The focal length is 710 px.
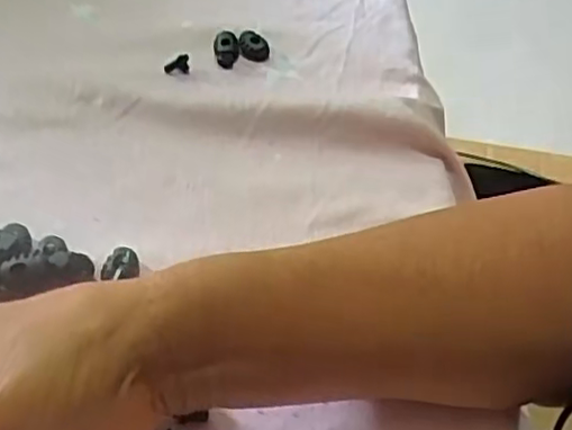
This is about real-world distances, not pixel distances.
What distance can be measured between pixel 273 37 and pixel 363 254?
0.788 feet

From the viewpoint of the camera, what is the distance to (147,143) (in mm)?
418

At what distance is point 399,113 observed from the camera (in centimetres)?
42.1

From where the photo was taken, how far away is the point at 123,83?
449 millimetres

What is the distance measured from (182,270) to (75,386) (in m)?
0.057

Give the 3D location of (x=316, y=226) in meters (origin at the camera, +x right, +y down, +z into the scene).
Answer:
(0.017, 0.006, 0.390)

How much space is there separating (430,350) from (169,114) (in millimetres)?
230

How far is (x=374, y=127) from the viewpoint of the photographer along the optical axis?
418 mm

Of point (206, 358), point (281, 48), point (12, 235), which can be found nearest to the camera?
point (206, 358)

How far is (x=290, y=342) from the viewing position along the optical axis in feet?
0.881

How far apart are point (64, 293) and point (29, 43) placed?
0.932 ft

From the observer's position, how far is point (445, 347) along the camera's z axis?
0.931 feet

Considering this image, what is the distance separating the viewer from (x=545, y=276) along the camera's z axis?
293 mm

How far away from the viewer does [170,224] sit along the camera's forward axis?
0.385 meters

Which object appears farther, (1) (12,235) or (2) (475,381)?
(1) (12,235)

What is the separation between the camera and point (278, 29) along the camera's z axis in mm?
492

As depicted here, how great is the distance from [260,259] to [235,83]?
0.679 feet

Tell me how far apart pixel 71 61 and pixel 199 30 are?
3.50 inches

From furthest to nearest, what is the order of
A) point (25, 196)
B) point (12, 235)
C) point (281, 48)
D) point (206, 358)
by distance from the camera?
point (281, 48) > point (25, 196) > point (12, 235) > point (206, 358)

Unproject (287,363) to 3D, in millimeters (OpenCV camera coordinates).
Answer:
(0, 56, 270)

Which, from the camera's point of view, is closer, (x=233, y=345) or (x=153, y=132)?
(x=233, y=345)

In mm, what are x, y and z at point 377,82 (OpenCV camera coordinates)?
(59, -85, 460)

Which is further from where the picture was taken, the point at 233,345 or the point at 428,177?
the point at 428,177
